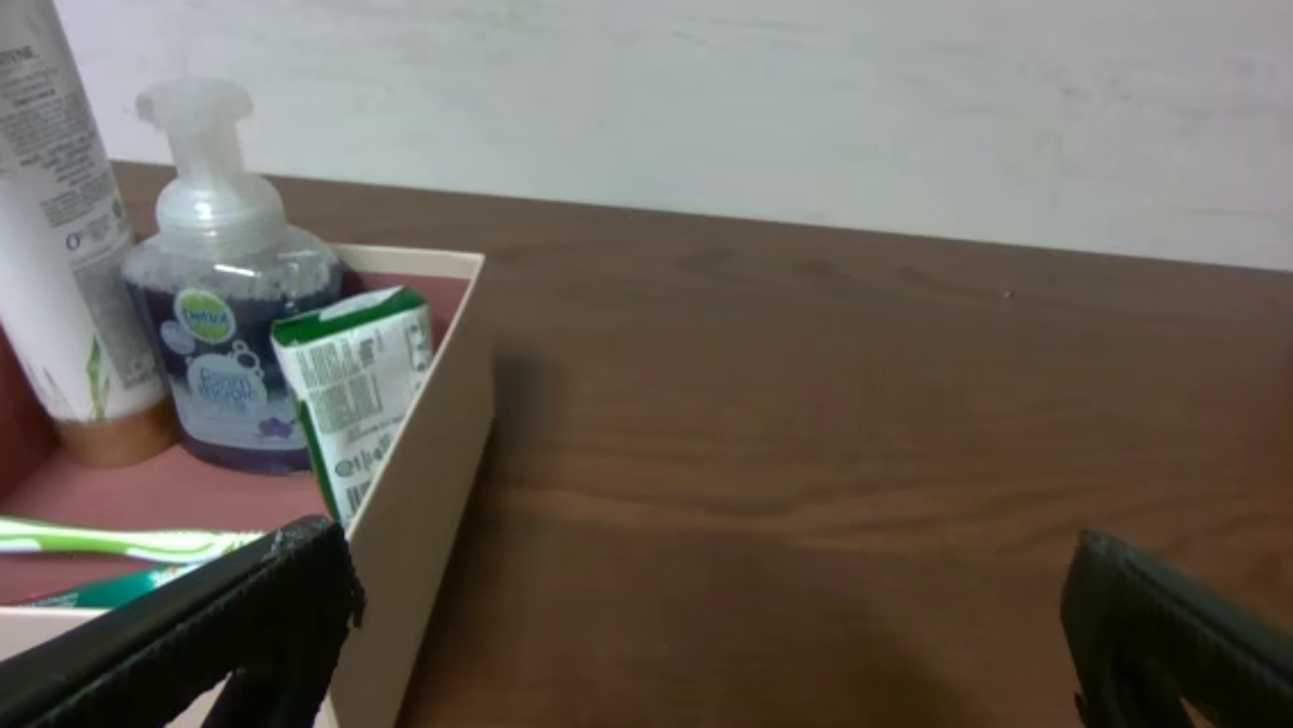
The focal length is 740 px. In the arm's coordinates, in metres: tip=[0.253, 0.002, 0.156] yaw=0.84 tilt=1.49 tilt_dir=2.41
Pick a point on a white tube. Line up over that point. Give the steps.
White tube: pixel (53, 236)
Where the gripper would land: below the picture
Gap right in the picture: about -0.237 m
Gap up in the picture: about 0.181 m
Picture right, in the arm's axes = (cos(yaw), sin(yaw)) = (cos(0.84), sin(0.84)) = (0.667, 0.745)
Picture up, in the arm's axes = (-sin(yaw), cos(yaw)) = (-0.745, 0.667)
Move = gap right * picture right + gap up * picture up = -0.237 * (0.667, 0.745) + 0.181 * (-0.745, 0.667) = (-0.293, -0.056) m
New position = tip + move = (0.253, 0.002) + (-0.293, -0.056) = (-0.040, -0.054) m
Distance to move = sqrt((-0.293)^2 + (-0.056)^2) = 0.298 m
Lined up before moving (within 0.02 m)? 0.298 >= 0.02, so no
